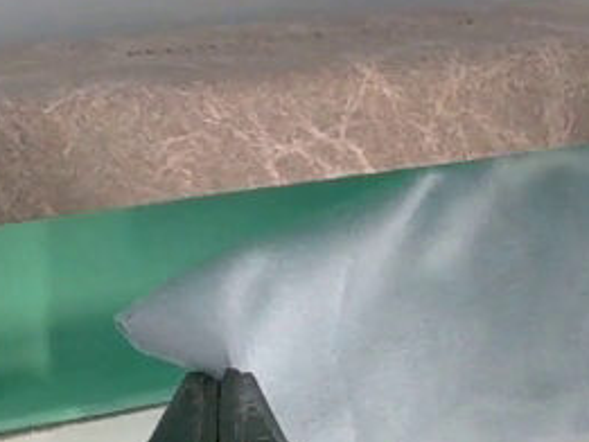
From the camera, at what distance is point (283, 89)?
5.01 inches

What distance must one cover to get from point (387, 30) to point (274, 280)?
0.163 feet

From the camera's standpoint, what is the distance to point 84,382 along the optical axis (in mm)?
200

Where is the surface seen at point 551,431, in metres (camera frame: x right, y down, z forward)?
(0.057, 0.047, 0.197)

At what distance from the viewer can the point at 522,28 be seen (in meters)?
0.160

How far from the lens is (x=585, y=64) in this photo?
14.2cm

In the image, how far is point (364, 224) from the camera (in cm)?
17.3

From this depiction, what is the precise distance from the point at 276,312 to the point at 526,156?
6.5 centimetres

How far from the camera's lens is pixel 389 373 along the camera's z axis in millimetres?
178

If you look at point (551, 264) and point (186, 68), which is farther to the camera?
point (551, 264)

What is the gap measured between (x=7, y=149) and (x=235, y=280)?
0.163ft

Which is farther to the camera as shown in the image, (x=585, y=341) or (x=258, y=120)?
(x=585, y=341)

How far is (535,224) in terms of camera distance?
18.6cm

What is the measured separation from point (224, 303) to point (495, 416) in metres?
0.075

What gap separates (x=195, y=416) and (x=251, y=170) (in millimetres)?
36

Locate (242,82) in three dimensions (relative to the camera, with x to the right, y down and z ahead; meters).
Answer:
(-0.008, -0.020, 0.126)

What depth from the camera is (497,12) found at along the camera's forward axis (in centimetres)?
19.2

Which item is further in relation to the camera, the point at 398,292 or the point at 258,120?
the point at 398,292

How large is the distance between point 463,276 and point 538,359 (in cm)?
2.8

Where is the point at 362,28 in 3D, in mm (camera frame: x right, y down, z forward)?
(12, -36, 168)

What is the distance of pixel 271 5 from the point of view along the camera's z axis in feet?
0.690
